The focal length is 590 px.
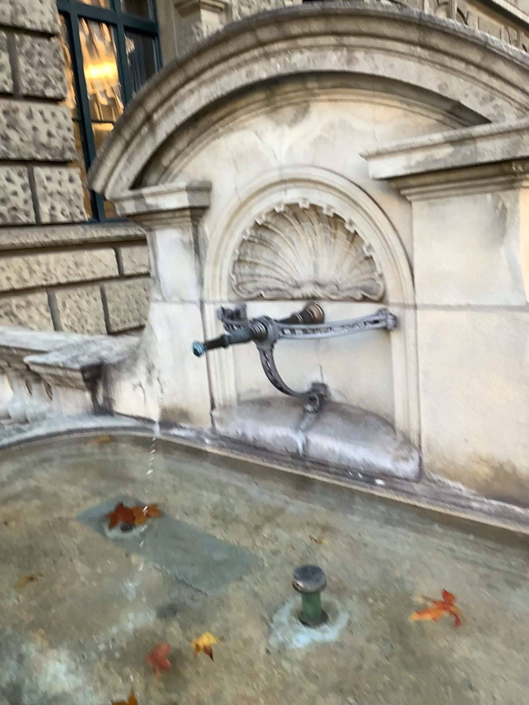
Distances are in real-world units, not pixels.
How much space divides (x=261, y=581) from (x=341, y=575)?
74cm

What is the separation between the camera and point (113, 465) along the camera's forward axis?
9.57 feet

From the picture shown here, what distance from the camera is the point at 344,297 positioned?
2006mm

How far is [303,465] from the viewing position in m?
2.11

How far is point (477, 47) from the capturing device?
1.31 meters

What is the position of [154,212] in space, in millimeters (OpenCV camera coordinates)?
(-427, -520, 2295)

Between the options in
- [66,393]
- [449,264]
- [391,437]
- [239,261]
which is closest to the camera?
[449,264]

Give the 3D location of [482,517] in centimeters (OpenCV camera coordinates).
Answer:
(63, 50, 168)

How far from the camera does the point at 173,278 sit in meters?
2.35

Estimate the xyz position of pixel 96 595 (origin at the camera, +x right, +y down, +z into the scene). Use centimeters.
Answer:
(-42, 64, 149)

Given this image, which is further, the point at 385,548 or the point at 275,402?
the point at 275,402

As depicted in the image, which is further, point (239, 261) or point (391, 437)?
point (239, 261)

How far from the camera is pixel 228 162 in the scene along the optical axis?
208 centimetres

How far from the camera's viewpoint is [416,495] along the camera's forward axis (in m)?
1.83

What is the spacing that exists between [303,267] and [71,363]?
1.39 meters

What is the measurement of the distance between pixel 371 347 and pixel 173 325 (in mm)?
876

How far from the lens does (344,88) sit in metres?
1.74

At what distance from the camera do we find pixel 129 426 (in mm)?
2719

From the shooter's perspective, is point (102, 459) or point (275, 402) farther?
point (102, 459)

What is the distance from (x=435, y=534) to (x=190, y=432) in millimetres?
1104

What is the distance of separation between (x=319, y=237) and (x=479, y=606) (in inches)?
47.8

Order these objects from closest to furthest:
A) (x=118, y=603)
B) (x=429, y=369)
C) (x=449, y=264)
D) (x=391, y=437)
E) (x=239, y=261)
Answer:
(x=118, y=603) < (x=449, y=264) < (x=429, y=369) < (x=391, y=437) < (x=239, y=261)

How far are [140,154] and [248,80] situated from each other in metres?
0.57
